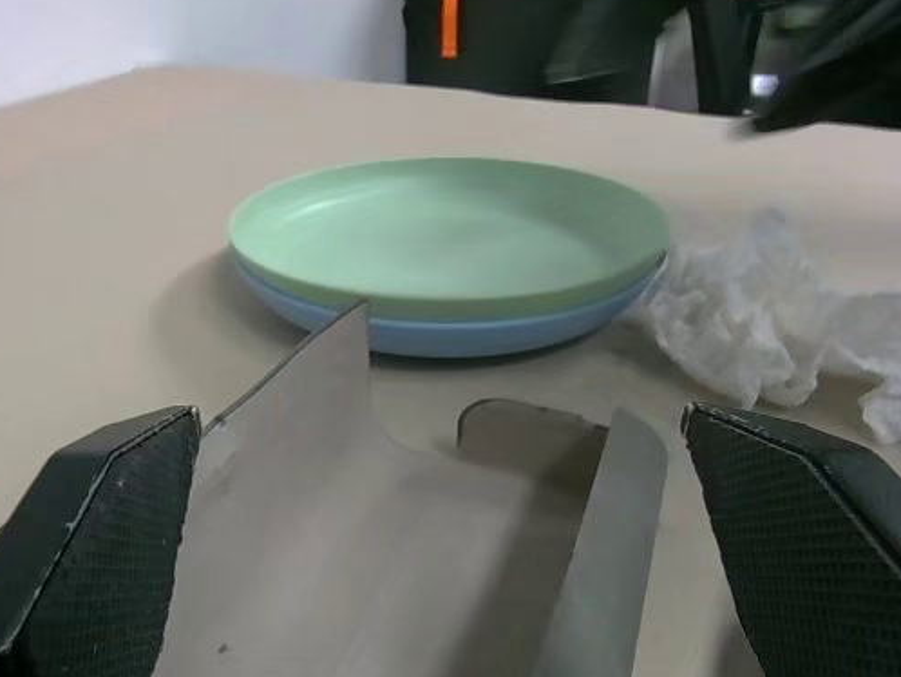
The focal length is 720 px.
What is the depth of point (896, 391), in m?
0.23
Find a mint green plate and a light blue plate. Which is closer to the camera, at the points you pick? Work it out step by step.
Mint green plate: at (435, 238), depth ≈ 36.2 cm
Light blue plate: at (413, 337), depth ≈ 25.2 cm
Compare the depths: 25.2 < 36.2
Closer to the camera: light blue plate
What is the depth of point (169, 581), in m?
0.09
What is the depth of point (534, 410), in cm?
20.0
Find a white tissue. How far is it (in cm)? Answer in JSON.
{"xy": [744, 314], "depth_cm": 23.7}
